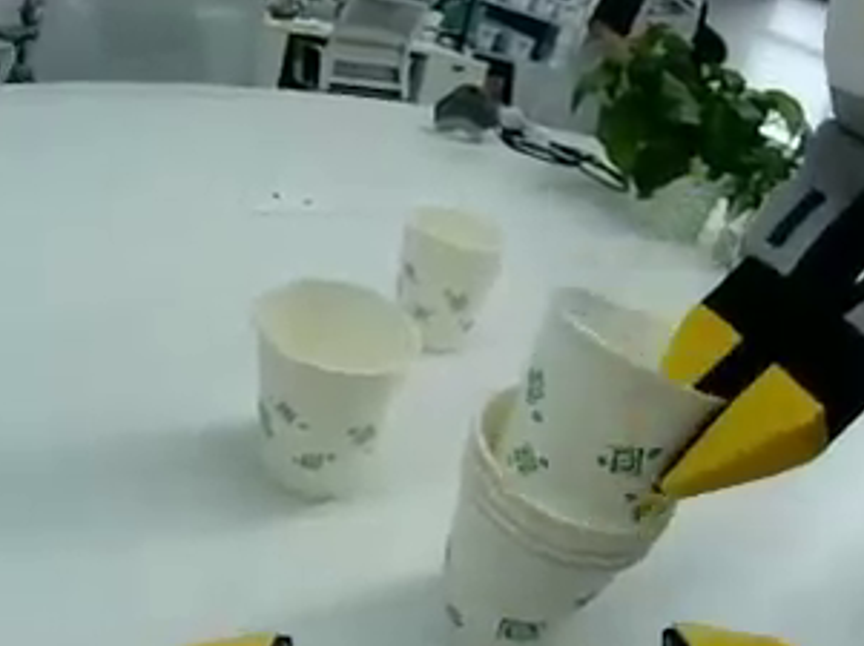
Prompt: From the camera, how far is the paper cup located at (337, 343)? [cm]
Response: Close to 28.0 cm.

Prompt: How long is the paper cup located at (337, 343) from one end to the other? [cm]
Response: Around 10.0 cm long.

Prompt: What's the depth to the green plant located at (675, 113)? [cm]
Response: It's roughly 76.9 cm from the lens.

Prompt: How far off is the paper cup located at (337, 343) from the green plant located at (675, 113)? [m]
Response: Close to 0.688 m.

